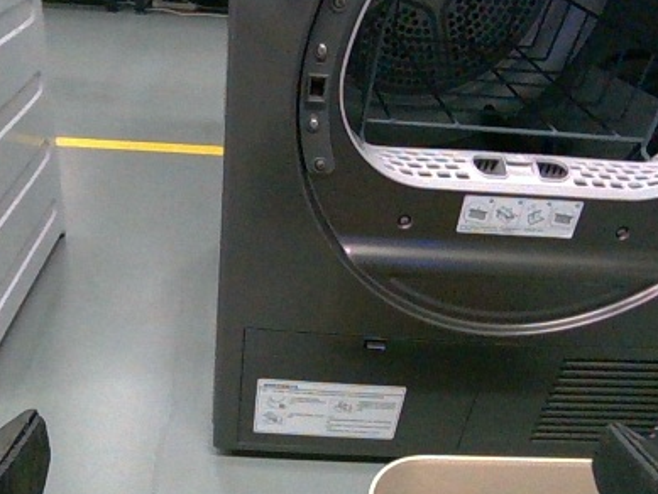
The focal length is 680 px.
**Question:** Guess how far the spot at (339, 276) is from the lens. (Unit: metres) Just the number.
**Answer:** 0.692

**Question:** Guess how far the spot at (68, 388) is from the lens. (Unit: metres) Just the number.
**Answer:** 0.880

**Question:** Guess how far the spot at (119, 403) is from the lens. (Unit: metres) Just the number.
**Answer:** 0.866

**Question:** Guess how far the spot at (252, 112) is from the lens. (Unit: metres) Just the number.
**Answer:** 0.610

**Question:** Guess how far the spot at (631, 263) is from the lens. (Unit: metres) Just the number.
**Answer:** 0.722

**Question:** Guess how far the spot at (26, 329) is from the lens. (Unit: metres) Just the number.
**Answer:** 0.988

